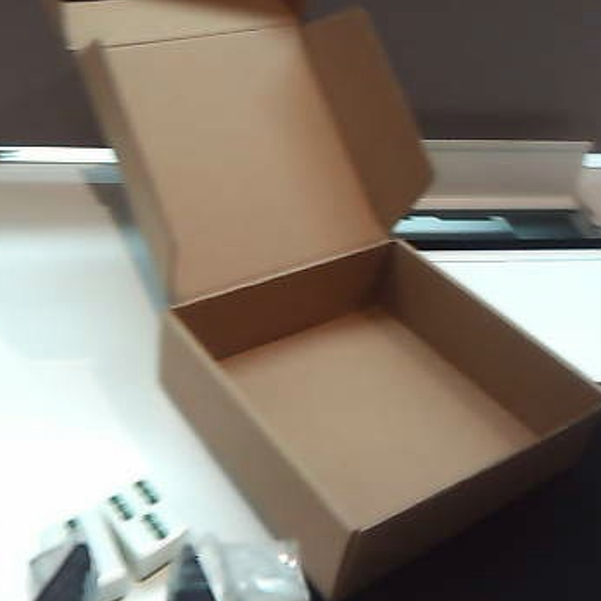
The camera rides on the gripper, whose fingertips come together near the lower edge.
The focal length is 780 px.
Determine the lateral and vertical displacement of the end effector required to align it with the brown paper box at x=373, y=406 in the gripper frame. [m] The gripper should go 0.115 m right and 0.256 m down.
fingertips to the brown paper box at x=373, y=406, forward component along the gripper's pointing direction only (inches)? Around 13.6 in forward.
